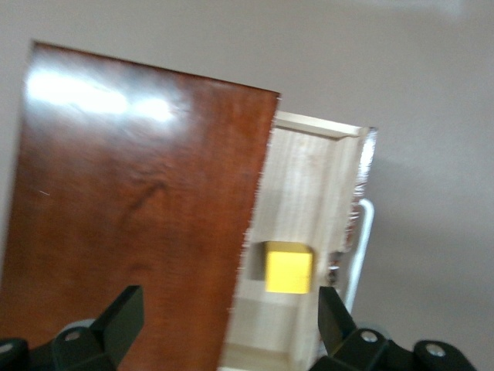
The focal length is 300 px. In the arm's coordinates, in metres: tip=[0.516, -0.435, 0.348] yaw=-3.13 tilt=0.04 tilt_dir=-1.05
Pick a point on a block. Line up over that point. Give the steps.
Block: pixel (288, 268)
Spot straight below the gripper: (242, 241)
Gap right in the picture ~ 0.052 m
Gap up in the picture ~ -0.043 m
Picture right, in the arm's axes = (cos(yaw), sin(yaw)) = (cos(-3.13), sin(-3.13)) = (-1.000, -0.012)
Picture up, in the arm's axes = (-sin(yaw), cos(yaw)) = (0.012, -1.000)
Move = gap right * picture right + gap up * picture up = 0.052 * (-1.000, -0.012) + (-0.043) * (0.012, -1.000) = (-0.053, 0.042) m
Goal = tip + move = (0.516, -0.435) + (-0.053, 0.042) = (0.463, -0.393) m
Distance to move = sqrt((-0.053)**2 + 0.042**2) = 0.068 m
Lined up already (within 0.02 m)? 0.068 >= 0.02, so no
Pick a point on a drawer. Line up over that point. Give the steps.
Drawer: pixel (304, 178)
Spot straight below the gripper: (242, 241)
Gap right in the picture ~ 0.079 m
Gap up in the picture ~ 0.062 m
Picture right, in the arm's axes = (cos(yaw), sin(yaw)) = (cos(-3.13), sin(-3.13)) = (-1.000, -0.012)
Picture up, in the arm's axes = (-sin(yaw), cos(yaw)) = (0.012, -1.000)
Move = gap right * picture right + gap up * picture up = 0.079 * (-1.000, -0.012) + 0.062 * (0.012, -1.000) = (-0.078, -0.063) m
Goal = tip + move = (0.516, -0.435) + (-0.078, -0.063) = (0.438, -0.498) m
Distance to move = sqrt((-0.078)**2 + (-0.063)**2) = 0.100 m
Lined up already (within 0.02 m)? 0.100 >= 0.02, so no
